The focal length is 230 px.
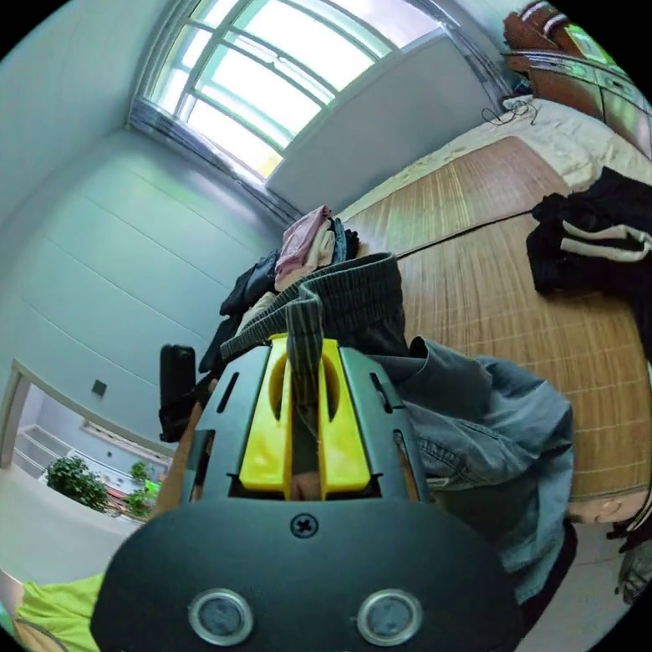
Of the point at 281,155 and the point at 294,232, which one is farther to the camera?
the point at 281,155

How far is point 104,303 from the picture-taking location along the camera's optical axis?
1.548 m

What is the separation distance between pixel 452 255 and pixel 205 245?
245.0 centimetres

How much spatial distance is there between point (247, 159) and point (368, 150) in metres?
1.438

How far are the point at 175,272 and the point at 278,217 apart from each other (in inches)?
56.73

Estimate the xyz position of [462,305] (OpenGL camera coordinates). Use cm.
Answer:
(38.3, 6.4, -60.2)

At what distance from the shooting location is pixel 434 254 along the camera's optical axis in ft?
2.594

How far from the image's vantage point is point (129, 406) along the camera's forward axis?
154.2cm

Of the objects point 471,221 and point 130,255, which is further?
point 130,255

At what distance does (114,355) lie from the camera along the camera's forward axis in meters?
1.549

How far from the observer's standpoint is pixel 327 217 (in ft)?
3.704

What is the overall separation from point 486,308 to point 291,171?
262.6 centimetres

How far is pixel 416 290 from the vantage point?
766 mm

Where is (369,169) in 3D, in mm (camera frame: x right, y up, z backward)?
(453, 1602, -2113)

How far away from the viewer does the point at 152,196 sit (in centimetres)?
195.9

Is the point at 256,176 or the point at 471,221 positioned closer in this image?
the point at 471,221

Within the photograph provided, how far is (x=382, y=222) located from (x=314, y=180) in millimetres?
1648

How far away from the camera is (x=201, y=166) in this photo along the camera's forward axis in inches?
92.66

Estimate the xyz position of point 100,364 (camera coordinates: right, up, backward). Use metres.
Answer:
(-1.954, -0.278, -1.443)

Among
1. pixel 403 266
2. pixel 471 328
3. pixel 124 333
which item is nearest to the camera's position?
pixel 471 328

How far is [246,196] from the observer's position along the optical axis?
2663 mm

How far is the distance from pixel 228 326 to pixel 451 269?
1.279m

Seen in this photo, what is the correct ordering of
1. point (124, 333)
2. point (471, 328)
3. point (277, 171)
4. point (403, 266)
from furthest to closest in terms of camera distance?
point (277, 171) > point (124, 333) > point (403, 266) > point (471, 328)
